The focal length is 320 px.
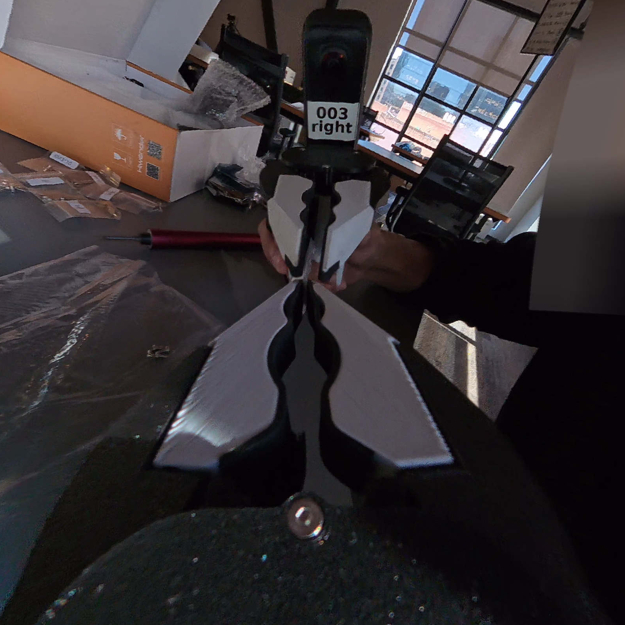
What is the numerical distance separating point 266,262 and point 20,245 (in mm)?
219

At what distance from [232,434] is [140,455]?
18 mm

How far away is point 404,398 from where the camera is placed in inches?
3.07

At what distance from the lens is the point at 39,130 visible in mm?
373

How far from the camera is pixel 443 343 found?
6.725 feet

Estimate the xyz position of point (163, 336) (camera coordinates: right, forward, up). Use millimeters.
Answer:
(-109, 231, -18)

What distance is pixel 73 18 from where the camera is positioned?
0.458 m

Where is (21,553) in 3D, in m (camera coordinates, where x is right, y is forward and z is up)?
(-0.114, 0.122, -0.095)

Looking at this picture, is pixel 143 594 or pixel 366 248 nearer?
pixel 143 594

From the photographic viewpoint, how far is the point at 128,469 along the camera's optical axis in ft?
0.202

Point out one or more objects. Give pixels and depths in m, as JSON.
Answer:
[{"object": "dark red screwdriver", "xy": [202, 240], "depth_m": 0.332}, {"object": "open orange cardboard box", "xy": [55, 116], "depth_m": 0.362}, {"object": "bench", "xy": [218, 274], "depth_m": 0.319}]

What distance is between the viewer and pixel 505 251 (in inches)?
15.50

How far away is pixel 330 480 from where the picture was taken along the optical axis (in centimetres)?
19.6

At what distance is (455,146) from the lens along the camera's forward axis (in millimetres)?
1809

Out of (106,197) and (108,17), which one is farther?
(108,17)

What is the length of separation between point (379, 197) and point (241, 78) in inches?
21.28

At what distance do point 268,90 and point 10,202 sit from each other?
2134 millimetres

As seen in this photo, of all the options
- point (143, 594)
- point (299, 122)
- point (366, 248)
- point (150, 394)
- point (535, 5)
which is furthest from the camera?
point (535, 5)
